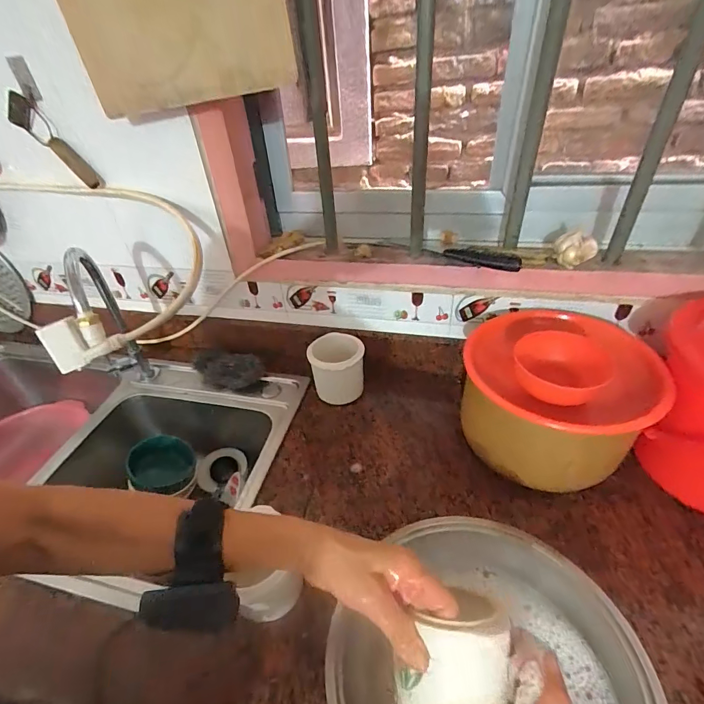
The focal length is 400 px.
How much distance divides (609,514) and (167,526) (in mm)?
523

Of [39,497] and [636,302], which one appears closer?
[39,497]

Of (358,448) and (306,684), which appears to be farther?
(358,448)

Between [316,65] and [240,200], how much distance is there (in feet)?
0.712

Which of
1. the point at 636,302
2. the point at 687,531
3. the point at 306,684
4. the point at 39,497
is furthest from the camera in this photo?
the point at 636,302

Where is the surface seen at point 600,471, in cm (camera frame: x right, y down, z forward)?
(30.7, 14.9, 49.9)

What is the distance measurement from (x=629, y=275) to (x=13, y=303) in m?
1.171

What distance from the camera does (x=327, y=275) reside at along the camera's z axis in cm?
67.5

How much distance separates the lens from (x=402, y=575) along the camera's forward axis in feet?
0.989

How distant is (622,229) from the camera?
0.553 meters

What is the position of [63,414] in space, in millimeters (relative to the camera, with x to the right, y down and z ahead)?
(-651, 142, 871)

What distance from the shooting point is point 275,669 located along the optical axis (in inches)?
15.79

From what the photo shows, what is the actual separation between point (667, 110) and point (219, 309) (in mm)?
702

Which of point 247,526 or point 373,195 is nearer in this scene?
point 247,526

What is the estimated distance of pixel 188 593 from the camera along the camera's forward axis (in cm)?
29.6

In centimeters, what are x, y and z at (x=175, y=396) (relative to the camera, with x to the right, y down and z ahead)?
(-33.6, 8.5, 74.4)

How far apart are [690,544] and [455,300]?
42.4cm

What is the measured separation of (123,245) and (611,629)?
873 millimetres

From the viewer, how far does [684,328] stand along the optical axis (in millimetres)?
507

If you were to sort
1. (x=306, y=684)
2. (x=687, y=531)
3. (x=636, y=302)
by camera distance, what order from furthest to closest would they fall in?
(x=636, y=302) → (x=687, y=531) → (x=306, y=684)

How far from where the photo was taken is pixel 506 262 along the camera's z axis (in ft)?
1.748

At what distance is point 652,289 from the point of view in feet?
1.858

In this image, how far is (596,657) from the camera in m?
0.375
